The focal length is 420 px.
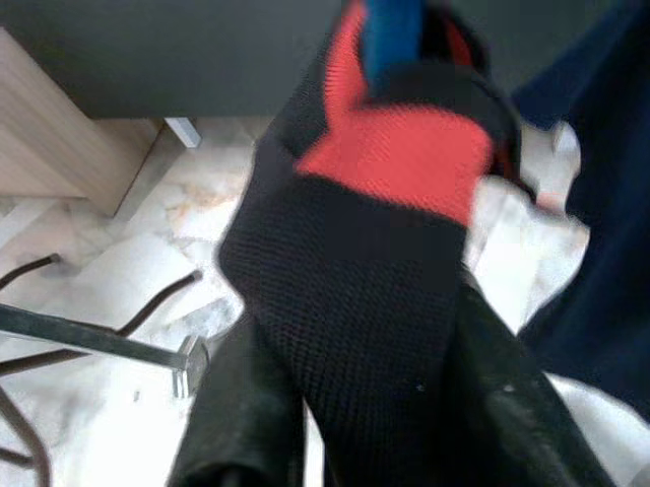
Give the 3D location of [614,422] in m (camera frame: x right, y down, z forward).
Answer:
(0.463, 0.283, 0.653)

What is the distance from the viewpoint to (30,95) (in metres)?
0.89

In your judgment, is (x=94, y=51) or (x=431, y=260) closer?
(x=431, y=260)

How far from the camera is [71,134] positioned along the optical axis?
3.215 feet

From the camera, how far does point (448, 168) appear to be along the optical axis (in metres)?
0.07

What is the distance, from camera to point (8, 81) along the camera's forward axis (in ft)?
2.79

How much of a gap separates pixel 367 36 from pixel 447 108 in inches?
1.10

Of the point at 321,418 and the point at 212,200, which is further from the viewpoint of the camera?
the point at 212,200

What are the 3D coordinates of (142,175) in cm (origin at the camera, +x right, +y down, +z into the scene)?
(-54.1, -21.0, 119.4)

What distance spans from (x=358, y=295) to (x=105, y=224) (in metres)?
1.24

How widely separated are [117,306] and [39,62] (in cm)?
57.0

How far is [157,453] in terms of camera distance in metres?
0.80

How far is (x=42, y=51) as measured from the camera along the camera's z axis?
85.4cm

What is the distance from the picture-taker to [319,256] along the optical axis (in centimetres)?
5.8

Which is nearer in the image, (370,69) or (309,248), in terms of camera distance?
(309,248)

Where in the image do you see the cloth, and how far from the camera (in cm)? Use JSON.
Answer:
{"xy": [376, 304], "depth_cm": 5.7}

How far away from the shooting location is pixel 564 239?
0.82 metres

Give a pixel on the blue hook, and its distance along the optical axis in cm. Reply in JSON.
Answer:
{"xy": [391, 29], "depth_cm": 8.0}

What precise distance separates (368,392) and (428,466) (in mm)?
16
